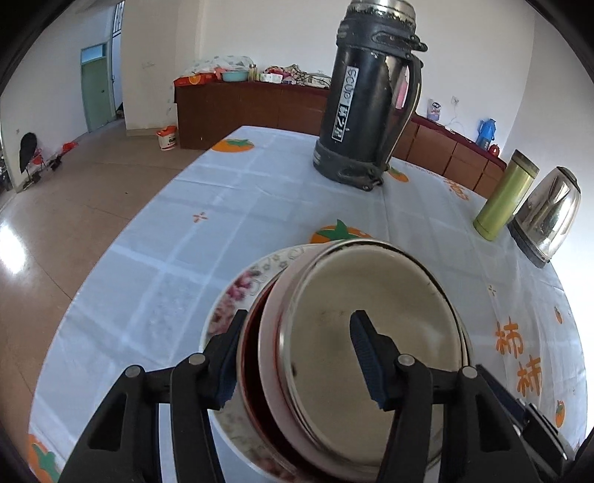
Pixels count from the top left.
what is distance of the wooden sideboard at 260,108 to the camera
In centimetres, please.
176.2 centimetres

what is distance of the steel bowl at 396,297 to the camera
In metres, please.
0.122 metres

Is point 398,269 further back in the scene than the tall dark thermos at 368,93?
No

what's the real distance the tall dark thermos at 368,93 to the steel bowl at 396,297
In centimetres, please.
28.0 centimetres

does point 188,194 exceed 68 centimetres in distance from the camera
No

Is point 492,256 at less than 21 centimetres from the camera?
No

